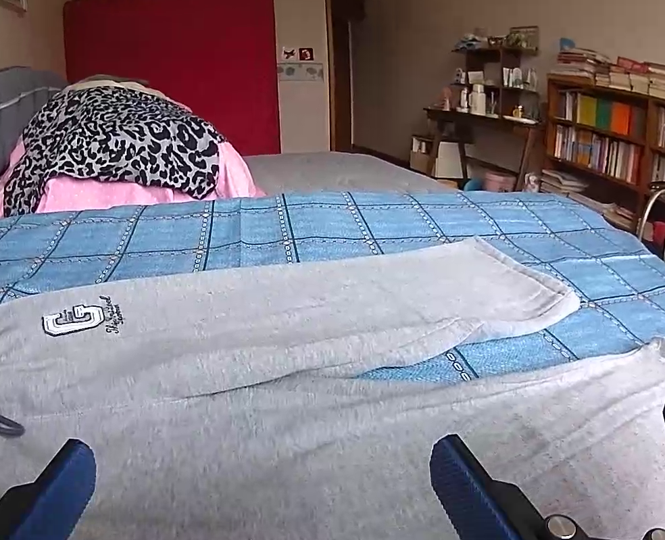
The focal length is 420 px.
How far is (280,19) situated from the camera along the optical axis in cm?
331.3

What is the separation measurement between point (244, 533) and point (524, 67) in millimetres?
3348

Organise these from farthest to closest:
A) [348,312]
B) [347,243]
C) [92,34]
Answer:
[92,34]
[347,243]
[348,312]

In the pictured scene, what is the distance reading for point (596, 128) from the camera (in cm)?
201.7

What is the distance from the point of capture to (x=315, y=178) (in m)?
1.95

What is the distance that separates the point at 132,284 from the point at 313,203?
0.39m

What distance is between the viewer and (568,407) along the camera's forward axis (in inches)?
10.54

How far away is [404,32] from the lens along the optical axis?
13.174ft

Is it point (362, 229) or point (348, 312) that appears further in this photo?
point (362, 229)

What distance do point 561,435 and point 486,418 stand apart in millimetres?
58

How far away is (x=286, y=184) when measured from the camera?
1821mm

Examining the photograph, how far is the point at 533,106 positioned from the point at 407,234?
2.70 m

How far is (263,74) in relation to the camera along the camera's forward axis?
10.485 feet

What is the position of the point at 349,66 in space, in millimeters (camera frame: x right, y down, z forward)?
(325, -2895, 5439)

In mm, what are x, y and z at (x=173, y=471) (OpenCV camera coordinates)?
(-89, 115, 205)

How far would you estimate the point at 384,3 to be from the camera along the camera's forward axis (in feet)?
14.05

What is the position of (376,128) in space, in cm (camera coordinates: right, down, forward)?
(58.2, -174.2, 493.4)

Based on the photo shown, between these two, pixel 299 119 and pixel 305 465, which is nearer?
pixel 305 465

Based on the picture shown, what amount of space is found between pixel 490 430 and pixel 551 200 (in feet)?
2.53

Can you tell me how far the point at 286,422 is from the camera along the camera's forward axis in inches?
10.14

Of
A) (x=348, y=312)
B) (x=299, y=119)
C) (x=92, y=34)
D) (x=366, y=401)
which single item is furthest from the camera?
(x=299, y=119)

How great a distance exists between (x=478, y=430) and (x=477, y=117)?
305.4 centimetres
